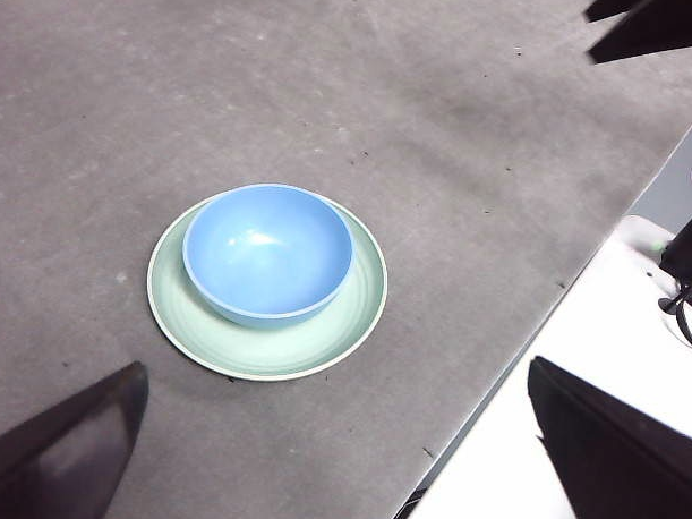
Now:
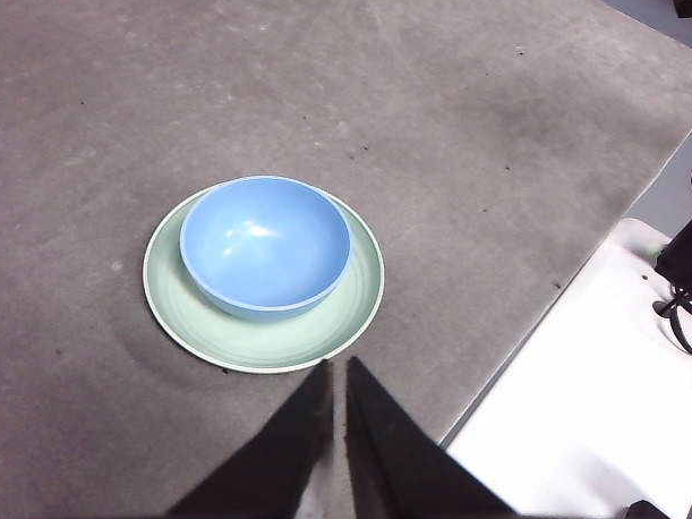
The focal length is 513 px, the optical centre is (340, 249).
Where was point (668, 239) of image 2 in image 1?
[671, 235]
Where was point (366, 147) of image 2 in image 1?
[366, 152]
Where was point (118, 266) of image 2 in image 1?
[122, 278]
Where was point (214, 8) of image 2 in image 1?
[212, 19]
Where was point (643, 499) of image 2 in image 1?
hidden
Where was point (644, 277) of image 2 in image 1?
[649, 274]
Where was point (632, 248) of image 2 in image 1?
[636, 246]
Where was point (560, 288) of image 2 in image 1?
[564, 288]
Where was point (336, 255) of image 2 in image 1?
[339, 261]
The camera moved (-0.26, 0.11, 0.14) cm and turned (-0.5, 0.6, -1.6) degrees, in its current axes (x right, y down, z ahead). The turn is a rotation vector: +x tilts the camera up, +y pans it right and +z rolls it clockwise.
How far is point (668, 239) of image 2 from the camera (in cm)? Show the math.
Match in image 1: (671, 235)
Lens distortion: small
Corrected for the turn = (671, 235) rotated by (0.5, -0.6, 1.6) degrees = (664, 240)
Parallax in x = 664 - 668 = -4 px, too small to triangulate
Estimated depth ~ 55.7 cm
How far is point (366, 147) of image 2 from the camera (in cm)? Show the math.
Match in image 1: (366, 152)
Lens distortion: small
Corrected for the turn = (366, 152) rotated by (0.5, -0.6, 1.6) degrees = (363, 148)
Parallax in x = 363 - 366 = -3 px, too small to triangulate
Estimated depth ~ 57.8 cm
